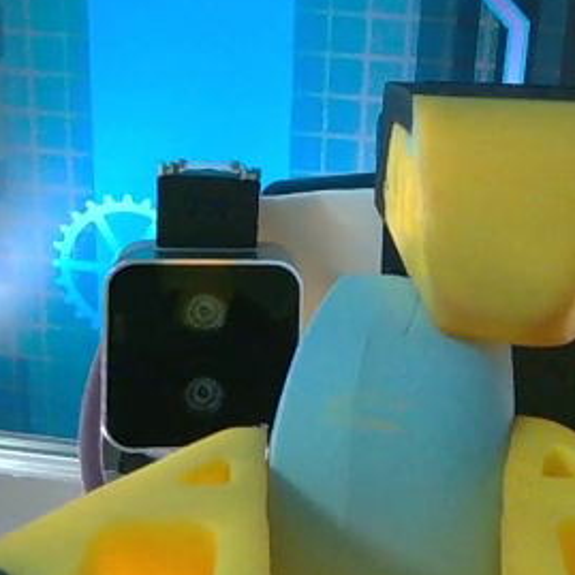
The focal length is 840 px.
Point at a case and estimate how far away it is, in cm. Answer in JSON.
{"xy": [383, 467], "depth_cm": 7.8}
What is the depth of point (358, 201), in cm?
19.7
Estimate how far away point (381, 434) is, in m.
0.080
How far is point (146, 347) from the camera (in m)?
0.175
